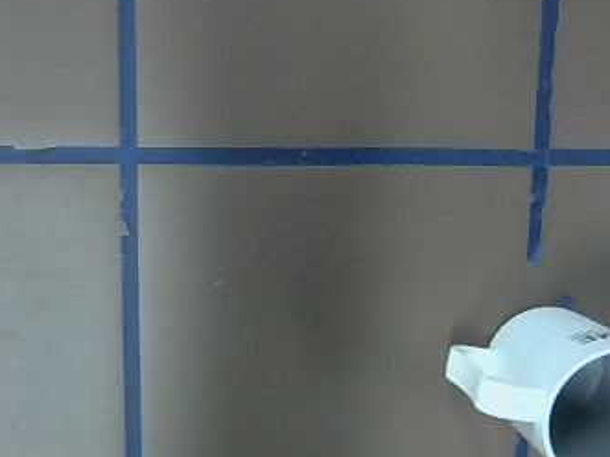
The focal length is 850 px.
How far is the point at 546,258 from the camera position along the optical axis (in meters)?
0.525

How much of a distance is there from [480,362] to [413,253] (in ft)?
0.241

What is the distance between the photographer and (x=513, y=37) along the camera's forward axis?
50.1 centimetres

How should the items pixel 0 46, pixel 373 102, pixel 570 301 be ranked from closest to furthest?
1. pixel 0 46
2. pixel 373 102
3. pixel 570 301

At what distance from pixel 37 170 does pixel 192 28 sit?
118 millimetres

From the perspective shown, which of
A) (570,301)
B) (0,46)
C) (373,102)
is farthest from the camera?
(570,301)

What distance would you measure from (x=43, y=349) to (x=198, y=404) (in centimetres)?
9.7

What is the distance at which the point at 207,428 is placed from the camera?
20.10 inches

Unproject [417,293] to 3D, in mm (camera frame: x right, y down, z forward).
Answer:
(67, 39, 516)

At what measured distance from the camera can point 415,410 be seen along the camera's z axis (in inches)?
20.75

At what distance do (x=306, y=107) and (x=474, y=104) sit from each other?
0.320 ft

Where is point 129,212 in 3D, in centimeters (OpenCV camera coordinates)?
(-10.1, -0.9, 48.5)

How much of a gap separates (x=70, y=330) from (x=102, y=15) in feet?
0.594

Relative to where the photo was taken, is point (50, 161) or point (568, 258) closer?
point (50, 161)

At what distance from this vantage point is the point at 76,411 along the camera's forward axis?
0.498 meters

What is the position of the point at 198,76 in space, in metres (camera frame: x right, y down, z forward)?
(-0.060, -0.086, 0.480)

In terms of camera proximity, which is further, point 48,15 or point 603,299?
point 603,299

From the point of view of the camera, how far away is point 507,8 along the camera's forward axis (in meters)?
0.498

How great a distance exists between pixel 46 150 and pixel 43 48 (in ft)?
0.184

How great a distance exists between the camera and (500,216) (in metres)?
0.516

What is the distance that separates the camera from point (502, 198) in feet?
1.689

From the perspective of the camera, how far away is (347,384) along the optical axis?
0.519 metres

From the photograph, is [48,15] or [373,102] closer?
[48,15]
